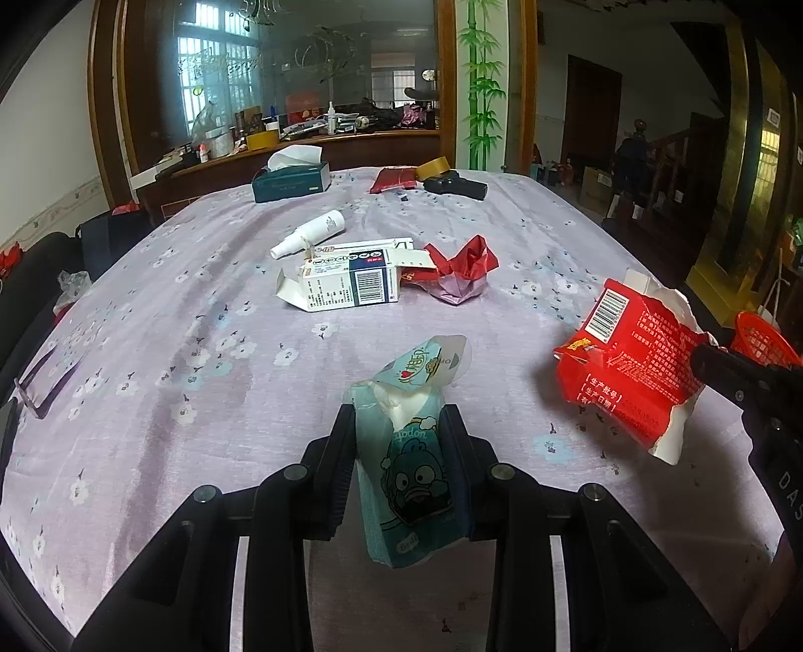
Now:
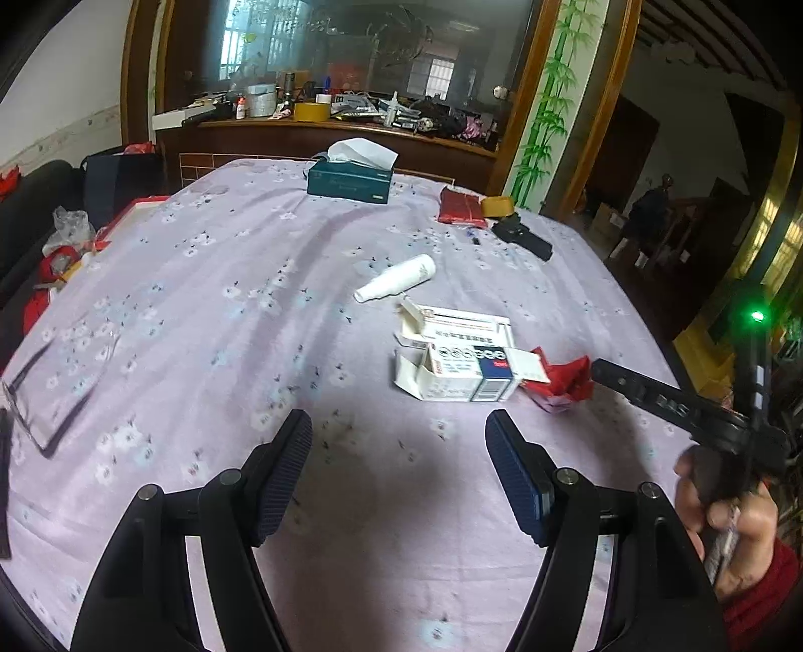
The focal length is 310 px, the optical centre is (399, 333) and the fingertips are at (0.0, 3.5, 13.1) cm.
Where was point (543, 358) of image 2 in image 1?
[434, 253]
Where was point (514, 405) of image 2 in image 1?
[410, 304]
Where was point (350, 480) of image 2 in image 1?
[231, 377]
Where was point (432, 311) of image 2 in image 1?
[333, 247]
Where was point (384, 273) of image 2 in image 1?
[296, 231]
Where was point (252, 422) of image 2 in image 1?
[171, 347]
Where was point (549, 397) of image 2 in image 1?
[442, 283]
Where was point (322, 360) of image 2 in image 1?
[233, 300]
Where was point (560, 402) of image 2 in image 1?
[460, 289]
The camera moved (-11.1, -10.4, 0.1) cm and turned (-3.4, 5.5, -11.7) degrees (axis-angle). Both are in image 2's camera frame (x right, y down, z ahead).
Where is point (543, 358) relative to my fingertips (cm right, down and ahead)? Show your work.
Same point in image 1: (434, 253)
Lens distortion: too large to triangulate
Depth by eye ≈ 26.3 cm
Right of the camera ≈ 13.3 cm
Down from the camera ≈ 2.3 cm
Offset = (right, down, depth) − fingertips = (13.3, 2.3, 26.3) − (0.0, 3.5, 13.1) = (13.3, -1.2, 13.2) cm
Between the fingers? no
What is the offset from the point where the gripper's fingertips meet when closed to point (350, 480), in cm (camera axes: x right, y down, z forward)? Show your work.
Same point in image 1: (231, 377)
Lens distortion: too large to triangulate
Depth by eye ≈ 18.7 cm
Right of the camera ≈ -3.3 cm
Down from the camera ≈ 9.8 cm
Offset = (right, down, depth) − fingertips = (-3.3, 9.8, 18.7) − (0.0, 3.5, 13.1) = (-3.3, 6.3, 5.6) cm
Between the fingers? no
